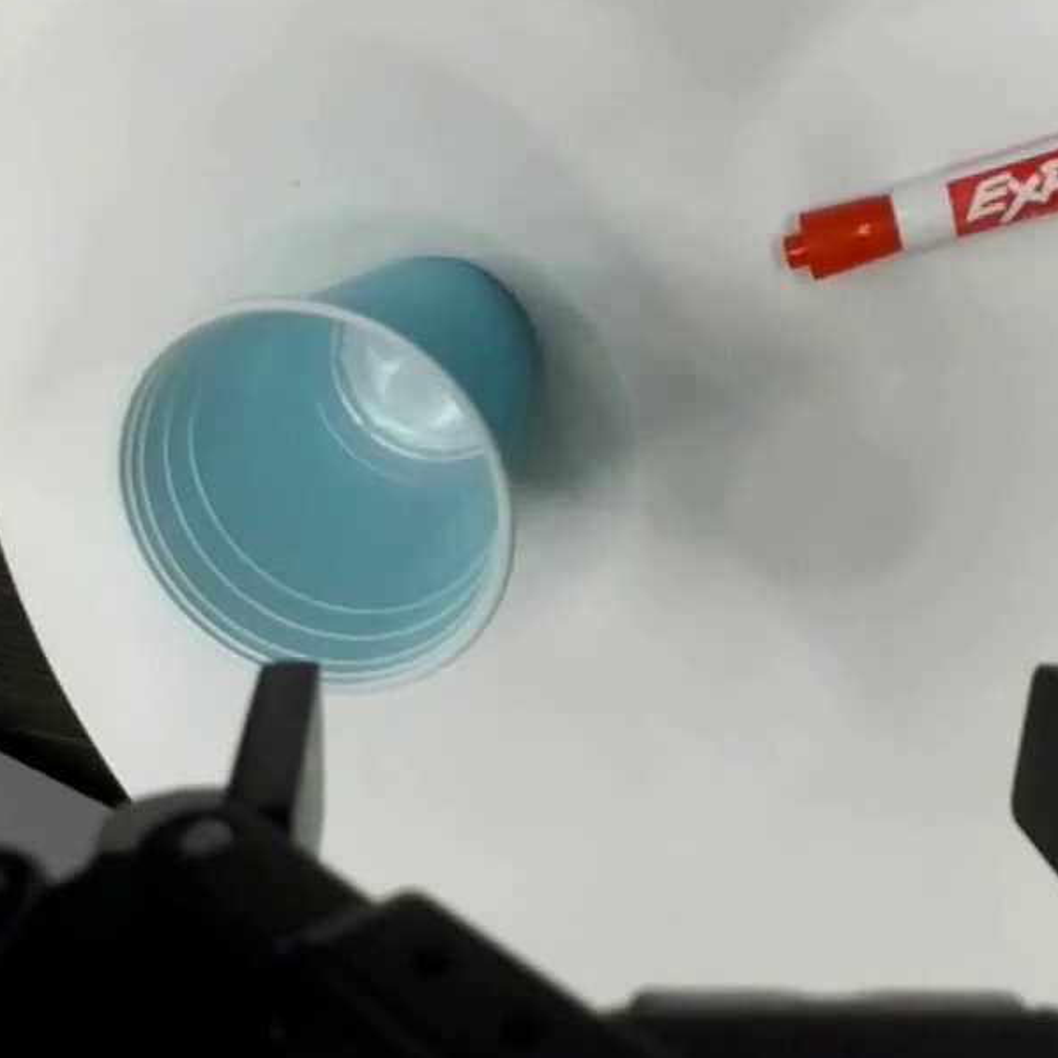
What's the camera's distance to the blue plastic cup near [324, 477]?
About 14.3 inches

